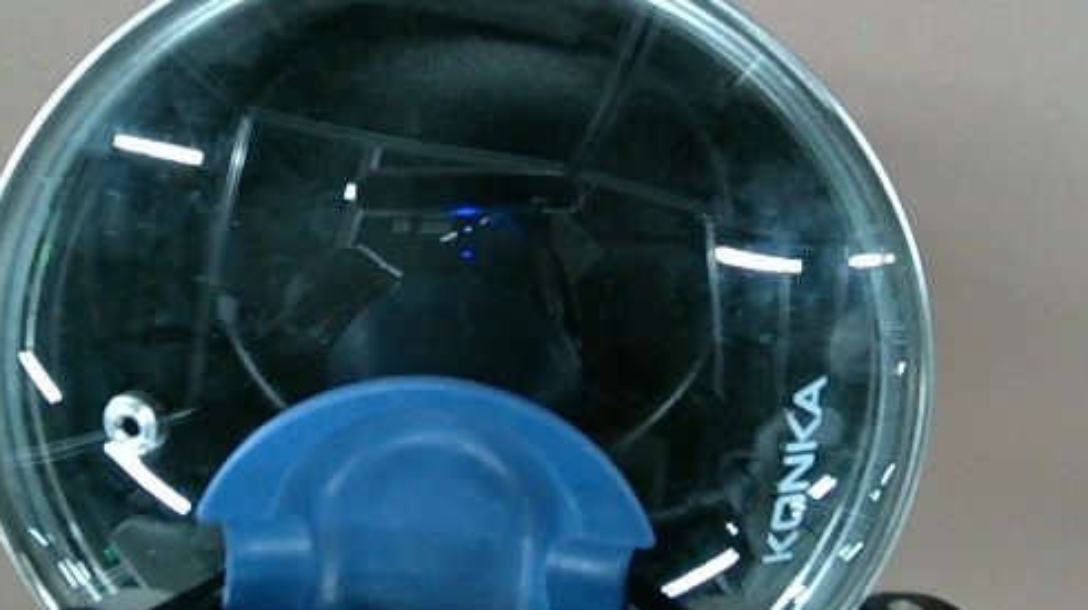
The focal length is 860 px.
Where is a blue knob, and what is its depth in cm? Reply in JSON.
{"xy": [422, 517], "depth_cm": 12.4}
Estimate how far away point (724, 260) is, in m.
0.17
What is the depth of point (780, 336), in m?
0.17
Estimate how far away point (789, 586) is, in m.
0.16
